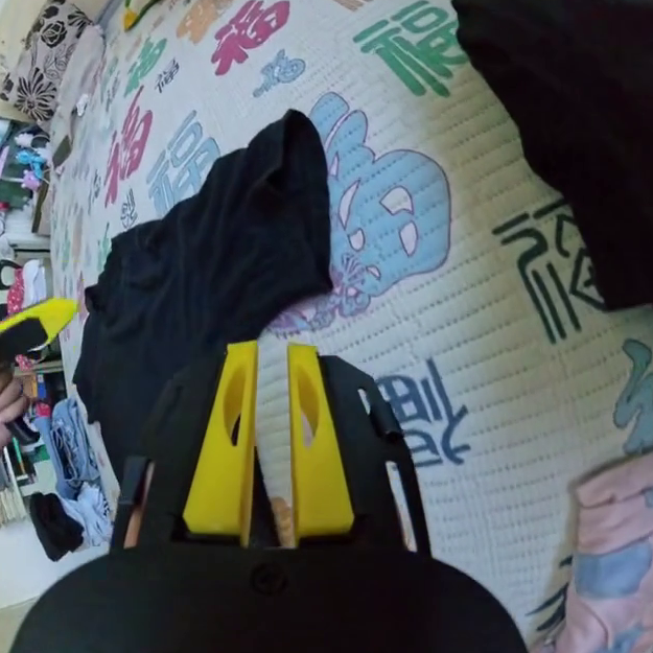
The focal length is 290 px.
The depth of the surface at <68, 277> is 0.686 meters.
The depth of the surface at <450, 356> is 0.174 meters.
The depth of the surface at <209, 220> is 0.259 meters.
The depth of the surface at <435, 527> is 0.173 meters.
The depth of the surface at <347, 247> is 0.205 meters.
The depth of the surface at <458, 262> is 0.171 meters.
